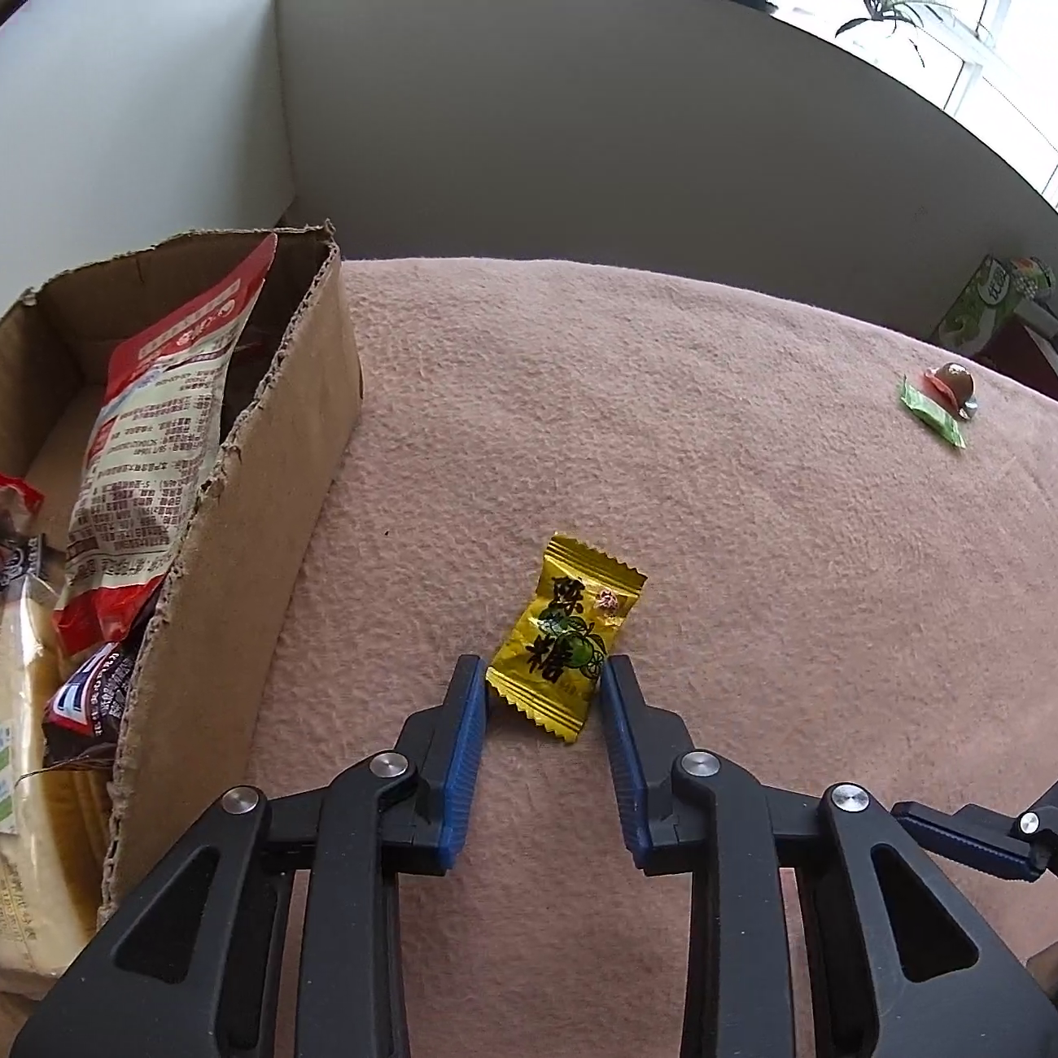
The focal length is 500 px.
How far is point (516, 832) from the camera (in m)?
0.103
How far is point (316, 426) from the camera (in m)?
0.111
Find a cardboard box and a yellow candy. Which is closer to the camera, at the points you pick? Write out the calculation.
Cardboard box: at (252, 553), depth: about 8.8 cm
Yellow candy: at (546, 666), depth: about 11.5 cm
Depths: 8.8 < 11.5
Answer: cardboard box
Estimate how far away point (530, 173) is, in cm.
48.6
